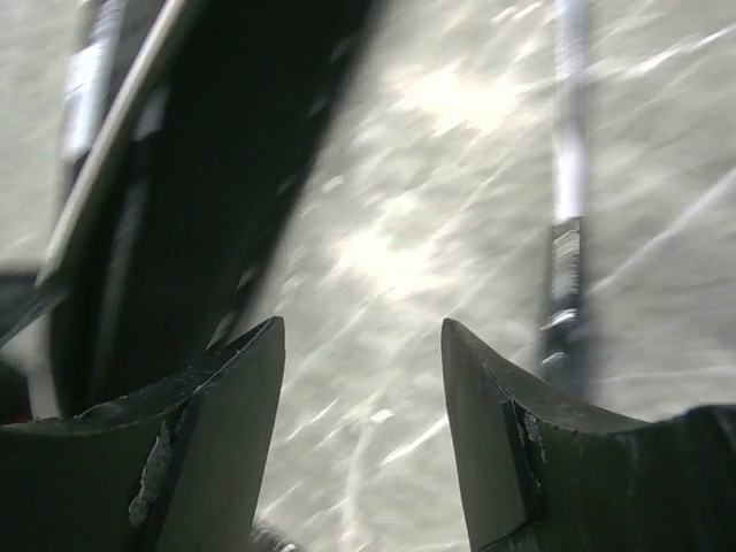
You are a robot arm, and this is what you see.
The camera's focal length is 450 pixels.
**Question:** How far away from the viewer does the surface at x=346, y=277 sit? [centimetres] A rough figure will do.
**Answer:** 27 centimetres

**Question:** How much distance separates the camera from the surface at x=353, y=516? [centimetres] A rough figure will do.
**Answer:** 30 centimetres

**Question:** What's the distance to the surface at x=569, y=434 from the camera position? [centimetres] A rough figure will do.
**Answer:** 6 centimetres

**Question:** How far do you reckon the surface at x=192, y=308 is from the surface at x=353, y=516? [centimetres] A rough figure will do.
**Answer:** 18 centimetres

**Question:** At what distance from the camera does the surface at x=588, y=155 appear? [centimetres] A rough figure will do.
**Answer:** 21 centimetres

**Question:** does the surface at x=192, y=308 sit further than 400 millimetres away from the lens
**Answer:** No

